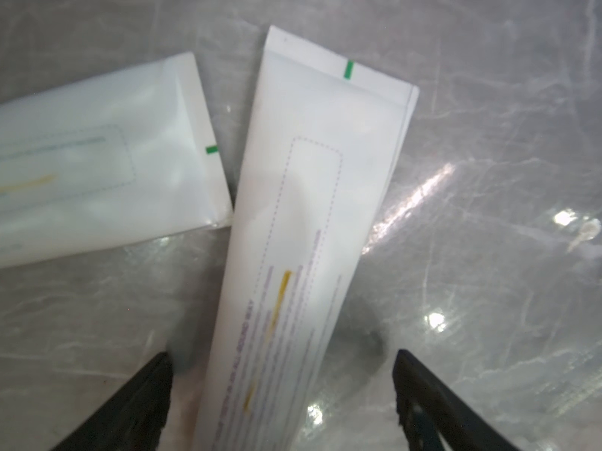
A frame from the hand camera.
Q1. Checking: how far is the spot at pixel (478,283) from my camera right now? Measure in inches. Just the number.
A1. 4.0

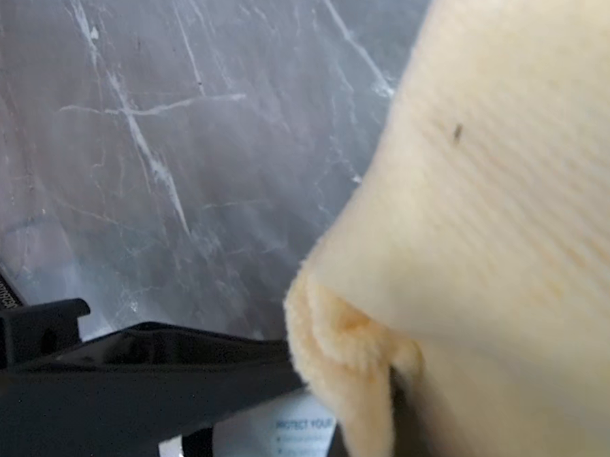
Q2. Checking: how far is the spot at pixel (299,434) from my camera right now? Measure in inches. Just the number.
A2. 4.7

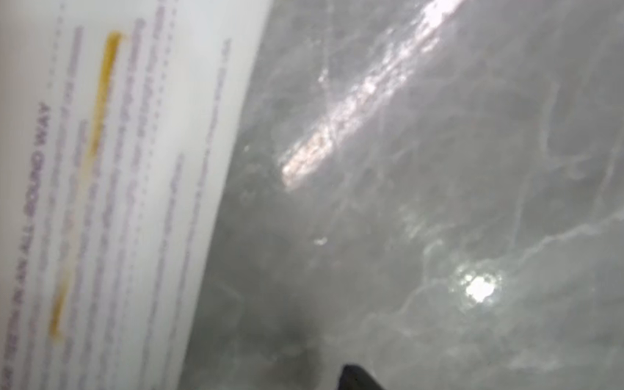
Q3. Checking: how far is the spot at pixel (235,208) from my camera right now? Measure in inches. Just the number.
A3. 3.7

